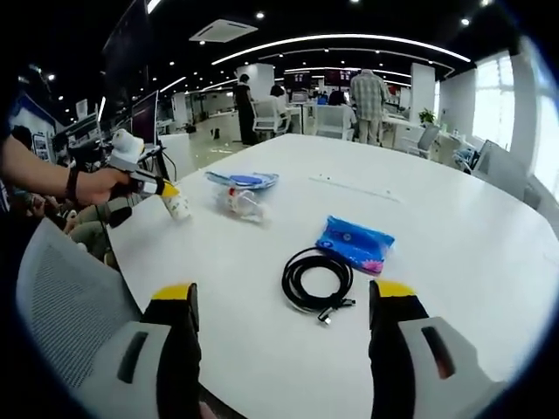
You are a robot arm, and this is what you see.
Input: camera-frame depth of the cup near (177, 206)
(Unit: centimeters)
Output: Around 38.5 cm.
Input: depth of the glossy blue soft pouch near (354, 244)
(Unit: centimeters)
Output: Around 30.0 cm.
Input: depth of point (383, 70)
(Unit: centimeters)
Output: Around 395.6 cm.
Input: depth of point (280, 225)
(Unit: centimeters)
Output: Around 38.5 cm.
